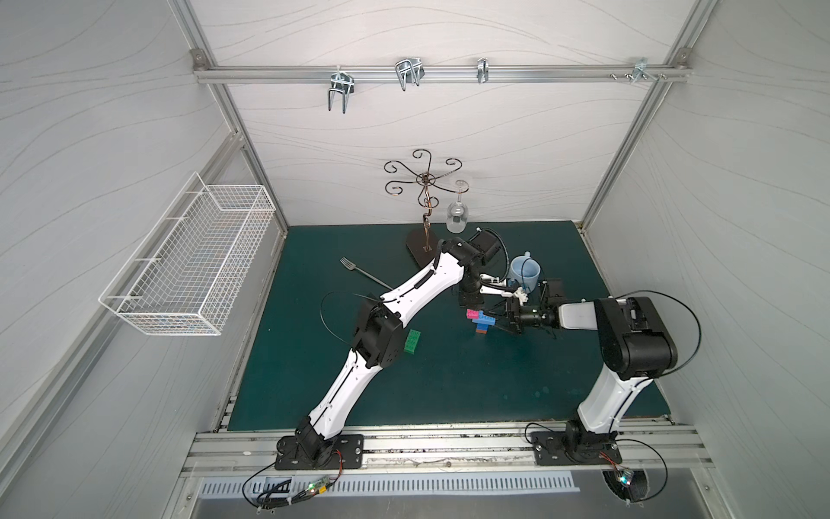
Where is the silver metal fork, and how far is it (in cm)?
(348, 264), 113.3 cm
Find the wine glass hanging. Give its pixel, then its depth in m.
(458, 216), 0.996 m
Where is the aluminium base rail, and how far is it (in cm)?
(647, 444), 68.1 cm
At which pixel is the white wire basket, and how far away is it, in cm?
(188, 271), 69.9 cm
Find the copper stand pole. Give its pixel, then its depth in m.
(426, 181), 0.916 m
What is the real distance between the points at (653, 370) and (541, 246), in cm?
70.5
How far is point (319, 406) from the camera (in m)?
0.646
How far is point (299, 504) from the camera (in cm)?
67.1
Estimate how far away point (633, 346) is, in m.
0.509
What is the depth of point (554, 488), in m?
0.713
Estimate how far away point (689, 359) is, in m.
0.467
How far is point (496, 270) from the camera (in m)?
0.789
